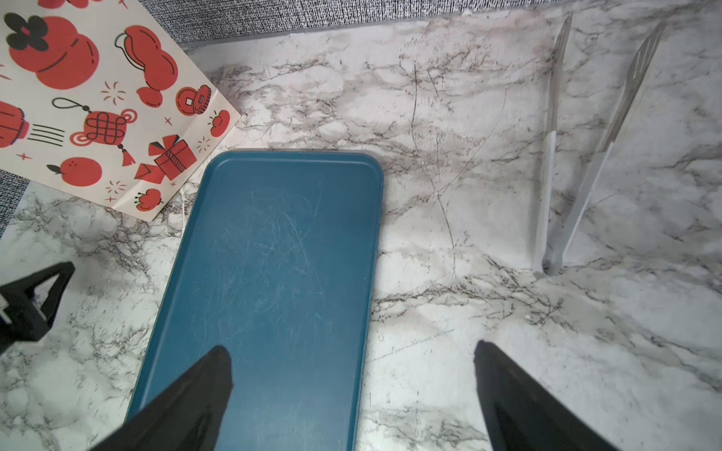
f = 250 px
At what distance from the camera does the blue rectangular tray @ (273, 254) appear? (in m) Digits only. 0.323
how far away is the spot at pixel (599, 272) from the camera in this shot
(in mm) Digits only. 246
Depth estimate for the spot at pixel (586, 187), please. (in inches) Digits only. 10.6
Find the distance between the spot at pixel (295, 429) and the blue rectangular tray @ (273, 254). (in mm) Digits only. 178
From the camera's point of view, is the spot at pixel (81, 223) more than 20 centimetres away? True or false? true
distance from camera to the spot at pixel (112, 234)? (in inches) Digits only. 15.9
